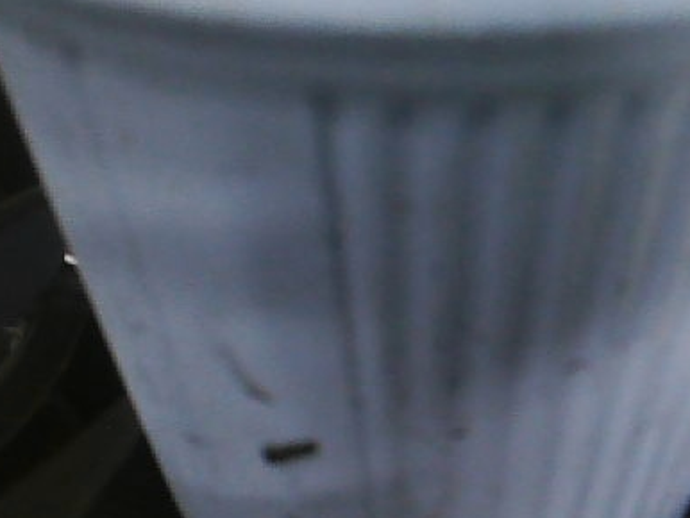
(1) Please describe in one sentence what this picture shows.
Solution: The picture is a blurry close-up of a pale, bluish-grey object with a rounded rim, tapering sides and vertical ridges, set against a dark background.
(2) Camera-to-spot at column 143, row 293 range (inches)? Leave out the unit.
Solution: 2.5
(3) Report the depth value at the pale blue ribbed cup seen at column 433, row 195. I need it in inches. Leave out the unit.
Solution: 2.0
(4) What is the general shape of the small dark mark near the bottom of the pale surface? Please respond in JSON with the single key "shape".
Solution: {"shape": "short bar"}
